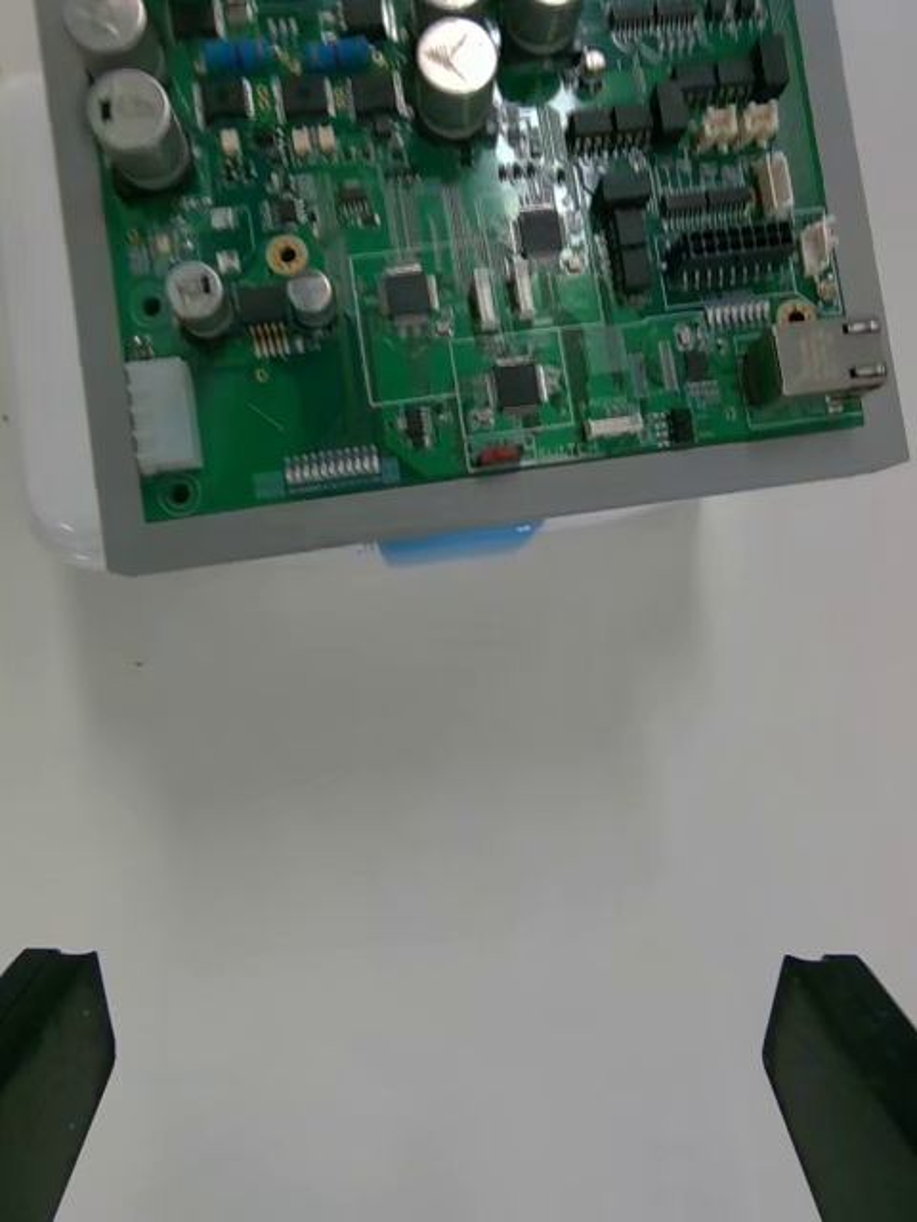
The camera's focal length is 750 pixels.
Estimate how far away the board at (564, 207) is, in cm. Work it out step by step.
Actual size ≈ 16.9 cm
Edge pixels: (111, 266), (820, 175)
Size in pixels = √((820 − 111)² + (266 − 175)²) = 715 px
Distance from the camera = focal length × actual size ÷ size in pixels = 750 × 16.9 ÷ 715 = 17.7 cm
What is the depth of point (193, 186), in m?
0.17
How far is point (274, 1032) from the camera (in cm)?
30.7
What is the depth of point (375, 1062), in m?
0.31
